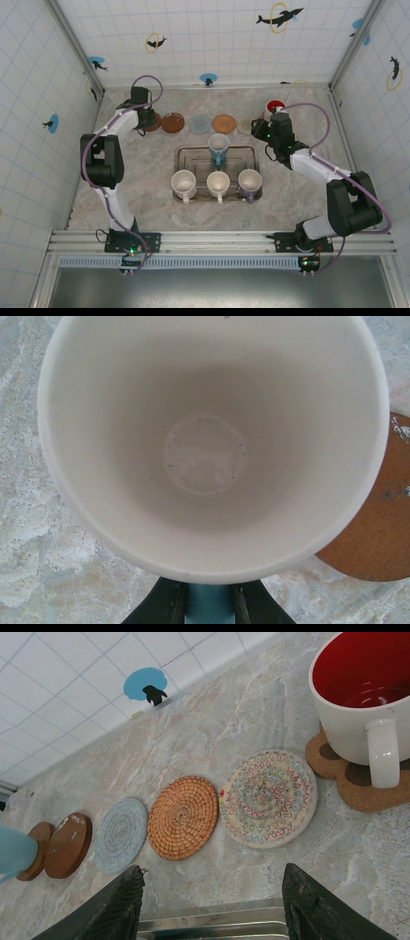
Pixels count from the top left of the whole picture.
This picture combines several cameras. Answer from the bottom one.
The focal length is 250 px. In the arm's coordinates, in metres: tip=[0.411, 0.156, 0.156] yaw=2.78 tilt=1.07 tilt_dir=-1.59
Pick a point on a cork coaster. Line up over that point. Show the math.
Cork coaster: at (365, 789)
Going straight down, the gripper lands at: (308, 905)
Gap right in the image: about 0.065 m
Gap up in the image: about 0.083 m
Image right, in the arm's axes = (cos(yaw), sin(yaw)) = (cos(2.78), sin(2.78)) = (-0.935, 0.354)
Image up, in the arm's axes = (-sin(yaw), cos(yaw)) = (-0.354, -0.935)
Move = gap right * image right + gap up * image up = 0.065 * (-0.935, 0.354) + 0.083 * (-0.354, -0.935) = (-0.090, -0.055) m
New position = tip + move = (0.411, 0.156) + (-0.090, -0.055) = (0.321, 0.101) m
Length of the move = sqrt((-0.090)^2 + (-0.055)^2) = 0.105 m
Lined up before the move (within 0.02 m)? 0.105 >= 0.02, so no
